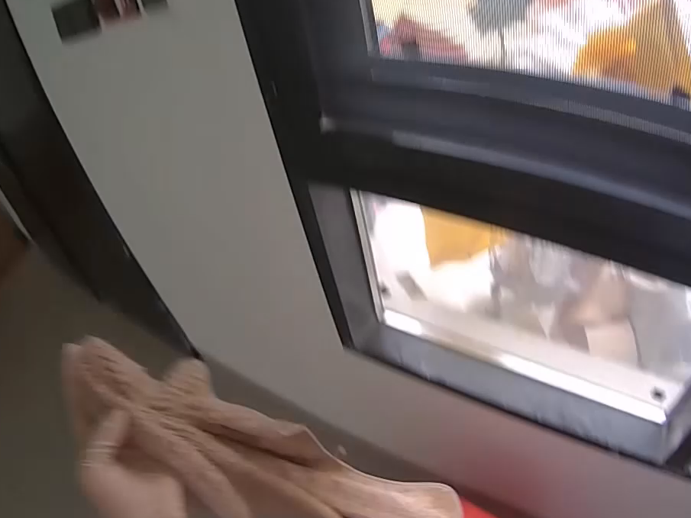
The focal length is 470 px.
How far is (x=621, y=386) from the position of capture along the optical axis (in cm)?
74.3

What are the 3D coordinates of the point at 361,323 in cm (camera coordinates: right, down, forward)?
(3.1, 12.6, 91.2)

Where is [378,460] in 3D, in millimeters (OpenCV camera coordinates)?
(90, 565, 1228)

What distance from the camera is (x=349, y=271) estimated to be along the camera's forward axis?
0.825m

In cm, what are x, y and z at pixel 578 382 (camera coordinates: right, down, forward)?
(42.6, 22.2, 76.2)

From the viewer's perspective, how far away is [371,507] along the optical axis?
0.565 metres

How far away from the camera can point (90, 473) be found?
26.7 centimetres

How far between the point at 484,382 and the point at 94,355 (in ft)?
2.242

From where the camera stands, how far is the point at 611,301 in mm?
1053

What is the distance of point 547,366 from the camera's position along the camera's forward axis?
79.5 cm

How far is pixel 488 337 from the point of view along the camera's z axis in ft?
2.867

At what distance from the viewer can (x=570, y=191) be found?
489mm

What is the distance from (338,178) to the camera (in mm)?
634
